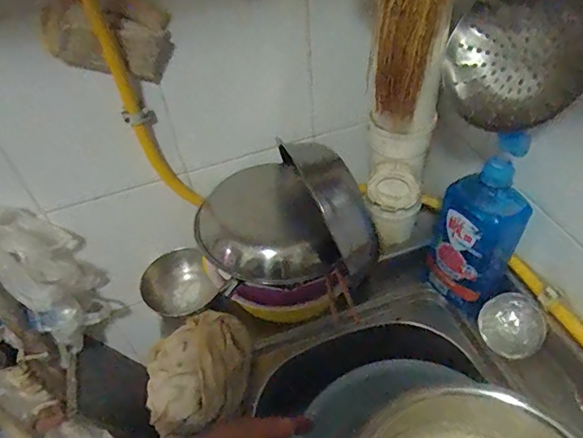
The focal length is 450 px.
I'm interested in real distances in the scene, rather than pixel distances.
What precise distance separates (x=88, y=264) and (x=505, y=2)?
2.118 ft

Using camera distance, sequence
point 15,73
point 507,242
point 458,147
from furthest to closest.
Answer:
point 458,147, point 507,242, point 15,73

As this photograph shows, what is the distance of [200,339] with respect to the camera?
1.958 ft

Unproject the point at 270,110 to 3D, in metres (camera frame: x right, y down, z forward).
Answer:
(-0.030, -0.156, 0.654)

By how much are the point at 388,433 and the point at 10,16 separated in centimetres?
56.8

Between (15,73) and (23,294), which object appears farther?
(23,294)

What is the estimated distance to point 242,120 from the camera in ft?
2.15

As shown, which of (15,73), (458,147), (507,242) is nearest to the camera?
(15,73)

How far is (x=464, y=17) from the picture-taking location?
0.50 m

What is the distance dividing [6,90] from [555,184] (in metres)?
0.65

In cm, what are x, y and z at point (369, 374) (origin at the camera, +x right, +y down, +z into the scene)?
(11.1, 21.9, 64.2)

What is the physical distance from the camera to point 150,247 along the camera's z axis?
0.73 m

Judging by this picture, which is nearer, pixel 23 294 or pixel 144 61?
pixel 144 61

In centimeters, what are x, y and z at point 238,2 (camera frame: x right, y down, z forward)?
(-6.5, -26.5, 55.8)

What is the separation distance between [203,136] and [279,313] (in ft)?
0.89

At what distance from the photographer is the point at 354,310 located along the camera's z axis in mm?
657

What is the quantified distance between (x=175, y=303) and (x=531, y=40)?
1.876ft

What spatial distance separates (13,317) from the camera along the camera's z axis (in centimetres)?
63.8

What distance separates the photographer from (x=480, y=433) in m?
0.46

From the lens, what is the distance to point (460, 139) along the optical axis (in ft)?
2.16

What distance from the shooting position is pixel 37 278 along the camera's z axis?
61.6cm

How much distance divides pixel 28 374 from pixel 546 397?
80.5 centimetres

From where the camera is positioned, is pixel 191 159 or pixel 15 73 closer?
pixel 15 73
